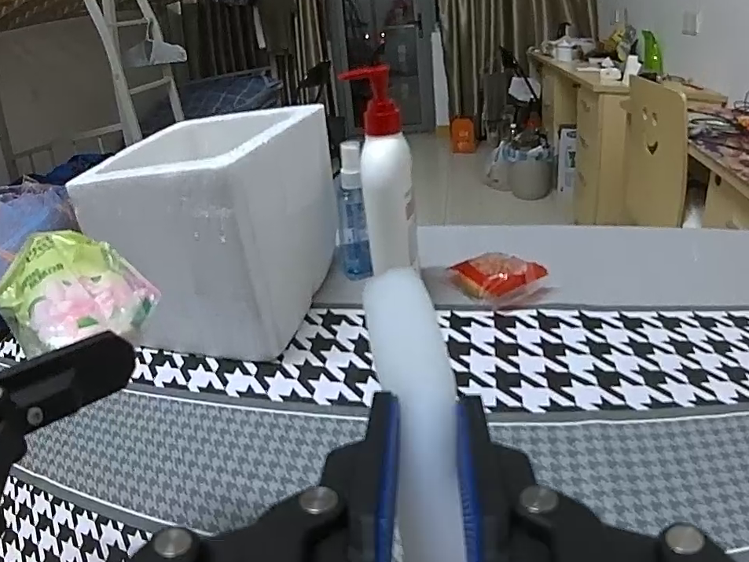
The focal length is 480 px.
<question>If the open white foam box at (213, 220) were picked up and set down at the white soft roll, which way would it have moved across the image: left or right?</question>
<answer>Right.</answer>
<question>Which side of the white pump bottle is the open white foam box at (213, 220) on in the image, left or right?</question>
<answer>Left.</answer>
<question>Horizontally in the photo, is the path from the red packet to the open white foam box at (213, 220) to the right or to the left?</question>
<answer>Left.</answer>
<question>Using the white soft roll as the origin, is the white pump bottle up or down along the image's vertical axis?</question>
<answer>Up.</answer>
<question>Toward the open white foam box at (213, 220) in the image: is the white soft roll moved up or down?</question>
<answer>Up.</answer>
